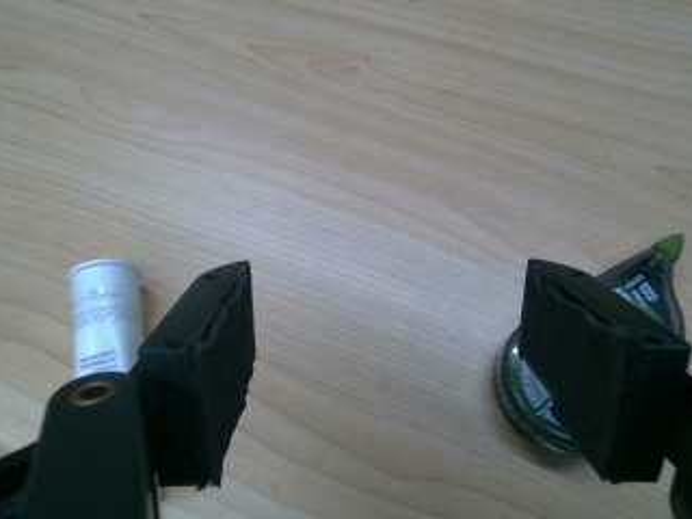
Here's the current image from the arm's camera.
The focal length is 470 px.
Depth of the surface at (682, 386) from the viewer?
Options: 5 inches | 3 inches
3 inches
At what distance from the camera does the white tube seen at (104, 314) appear?
Options: 7 inches | 13 inches
7 inches
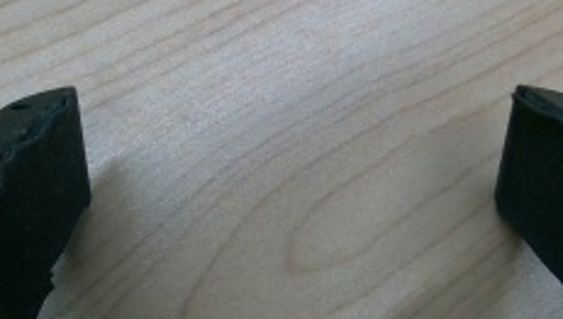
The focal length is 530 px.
Depth of the surface at (15, 286) from the viewer?
Options: 11 inches | 3 inches | 5 inches
3 inches
At what distance from the camera does the surface at (293, 225) appear?
Options: 7 inches | 4 inches
4 inches
